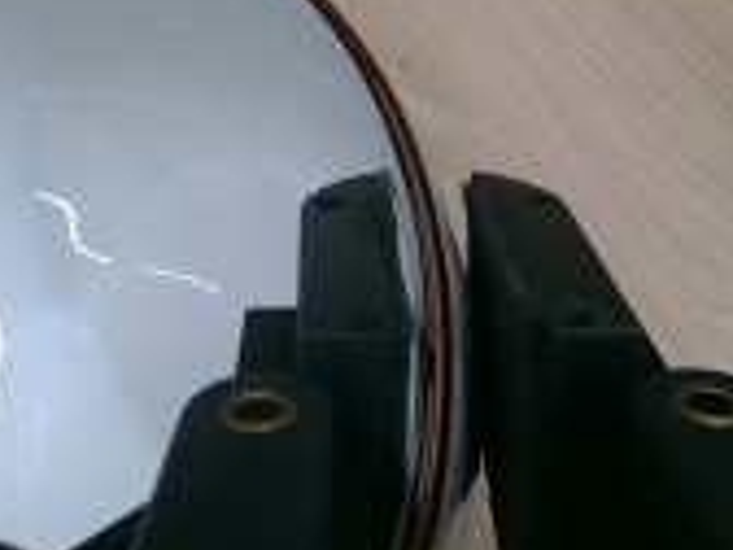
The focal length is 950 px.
**Question:** From this vantage point, how far off is point (63, 421)?
a. 169 mm b. 351 mm
**Answer:** a

**Question:** Please give distance of point (608, 41) from point (63, 421).
a. 112 mm b. 219 mm c. 29 mm d. 57 mm
**Answer:** b

**Question:** Does point (669, 37) or point (89, 106) sit farther from the camera?
a. point (89, 106) b. point (669, 37)
**Answer:** b

